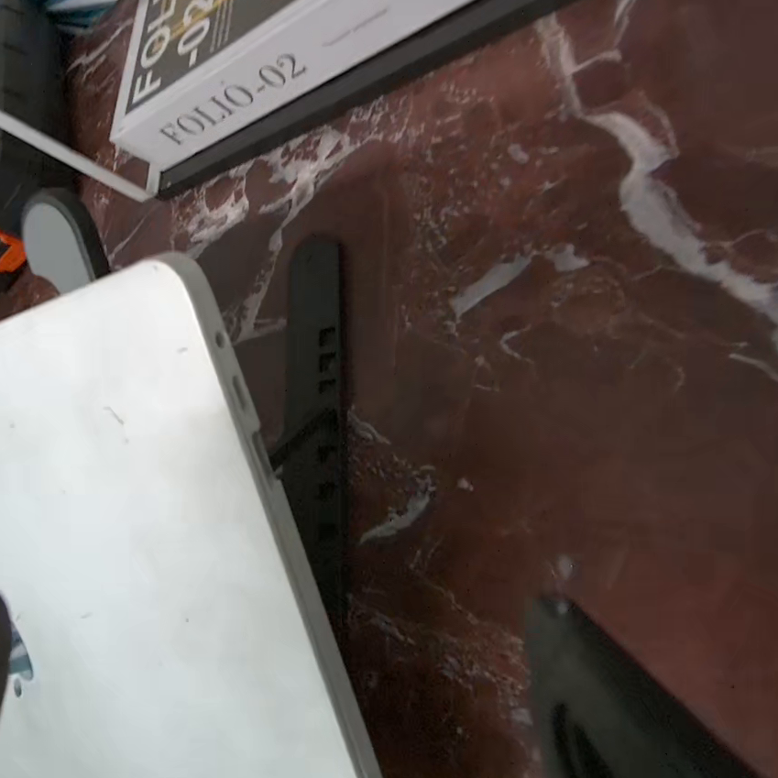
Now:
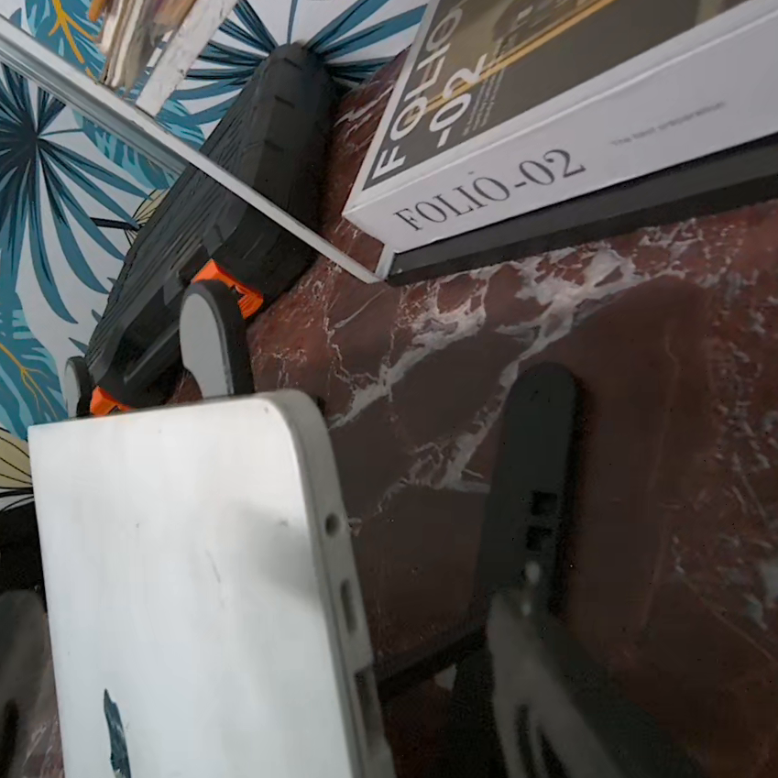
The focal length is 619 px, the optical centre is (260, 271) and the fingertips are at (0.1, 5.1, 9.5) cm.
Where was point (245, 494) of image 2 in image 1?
[142, 342]
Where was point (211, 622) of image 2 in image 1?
[116, 462]
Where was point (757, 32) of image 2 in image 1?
out of view
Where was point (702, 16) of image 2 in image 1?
out of view
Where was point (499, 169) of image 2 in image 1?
[244, 76]
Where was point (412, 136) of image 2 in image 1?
[163, 61]
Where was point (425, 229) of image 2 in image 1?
[186, 142]
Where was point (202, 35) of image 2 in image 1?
out of view
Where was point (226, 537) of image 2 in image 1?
[126, 384]
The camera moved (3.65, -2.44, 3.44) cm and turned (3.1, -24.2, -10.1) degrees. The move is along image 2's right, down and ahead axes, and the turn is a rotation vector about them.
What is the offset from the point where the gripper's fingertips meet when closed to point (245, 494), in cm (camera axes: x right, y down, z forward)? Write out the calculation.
Match in image 1: (142, 342)
Lens distortion: small
Corrected for the turn = (142, 342) rotated by (-3.1, 24.2, 10.1) degrees = (392, 378)
Disparity in x = 392 − 245 = 147 px
Pixels from centre = 392 − 260 = 132 px
Depth = (focal length × move right − pixels from centre × move ahead) ÷ disparity = (619 × 3.65 − 132 × 3.44) ÷ 147 = (2259.35 − 454.08) ÷ 147 = 1805.27 ÷ 147 = 12.3 cm
Right of the camera ≈ -0.3 cm
Down from the camera ≈ 4.1 cm
Offset = (right, down, depth) − fingertips = (-0.3, 4.1, 12.3) − (0.1, 5.1, 9.5) = (-0.4, -1.0, 2.8) cm
If I closed now, would that point be between the fingertips? no
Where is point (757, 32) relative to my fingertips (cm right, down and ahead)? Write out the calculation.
Match in image 1: out of view, so can't triangulate
Depth by eye ≈ 16.7 cm
Right of the camera ≈ 13.5 cm
Down from the camera ≈ -6.0 cm
Offset = (right, down, depth) − fingertips = (13.5, -6.0, 16.7) − (0.1, 5.1, 9.5) = (13.4, -11.1, 7.2) cm
If I closed now, would that point be between the fingertips? no
